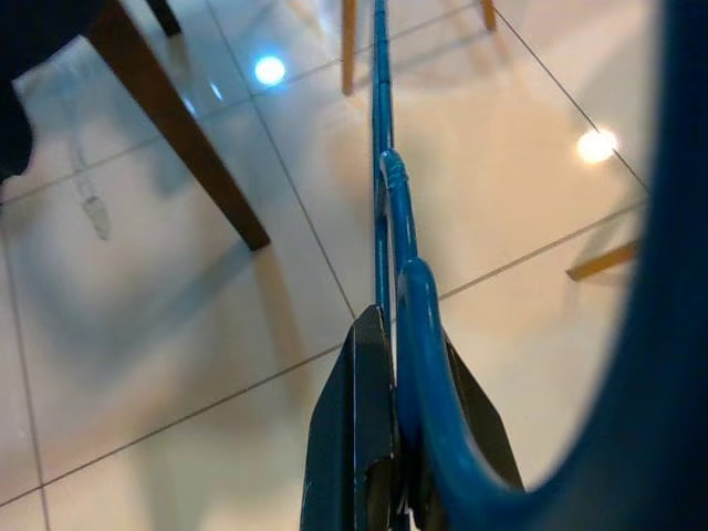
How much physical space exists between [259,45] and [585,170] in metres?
0.74

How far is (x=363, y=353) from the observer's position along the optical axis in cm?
8.1

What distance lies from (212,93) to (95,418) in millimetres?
678

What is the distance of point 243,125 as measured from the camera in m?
0.93

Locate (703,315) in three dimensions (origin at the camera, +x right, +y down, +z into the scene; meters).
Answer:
(0.072, 0.012, 0.093)

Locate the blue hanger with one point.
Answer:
[389,188]

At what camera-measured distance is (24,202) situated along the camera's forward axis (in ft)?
2.98

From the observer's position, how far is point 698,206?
0.10m

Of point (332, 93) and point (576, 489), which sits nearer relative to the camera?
point (576, 489)

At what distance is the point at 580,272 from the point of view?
760 mm

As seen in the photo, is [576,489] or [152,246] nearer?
[576,489]

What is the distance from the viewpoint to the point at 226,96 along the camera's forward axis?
96.2 cm

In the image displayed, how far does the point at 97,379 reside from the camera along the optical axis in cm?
77.8

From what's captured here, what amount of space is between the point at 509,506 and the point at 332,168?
32.86 inches

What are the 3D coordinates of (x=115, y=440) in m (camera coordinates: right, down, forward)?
(-0.392, 0.299, 0.735)

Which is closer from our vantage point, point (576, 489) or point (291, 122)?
point (576, 489)

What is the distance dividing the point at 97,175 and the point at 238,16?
504 millimetres

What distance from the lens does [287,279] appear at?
31.35 inches
